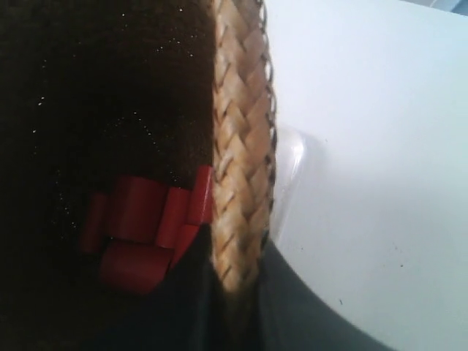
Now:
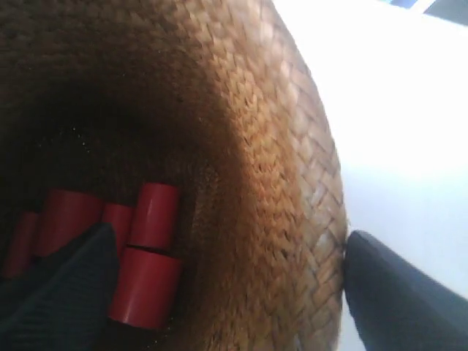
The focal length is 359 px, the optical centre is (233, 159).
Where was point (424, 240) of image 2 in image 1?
out of view
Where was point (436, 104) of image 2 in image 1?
out of view
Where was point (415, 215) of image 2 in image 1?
out of view
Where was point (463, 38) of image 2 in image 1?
out of view
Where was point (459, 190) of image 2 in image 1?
out of view
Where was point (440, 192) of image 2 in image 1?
out of view
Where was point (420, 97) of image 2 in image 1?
out of view
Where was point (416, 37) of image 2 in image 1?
out of view
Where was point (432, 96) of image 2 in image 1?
out of view
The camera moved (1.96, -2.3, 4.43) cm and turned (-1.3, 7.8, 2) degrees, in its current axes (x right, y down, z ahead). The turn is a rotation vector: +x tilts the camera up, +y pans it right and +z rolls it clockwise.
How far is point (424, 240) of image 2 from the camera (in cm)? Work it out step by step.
Same point in image 1: out of view, so can't triangulate
Depth by eye ≈ 37.9 cm
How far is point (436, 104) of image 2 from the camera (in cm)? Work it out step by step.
Same point in image 1: out of view, so can't triangulate
Depth by eye ≈ 42.6 cm
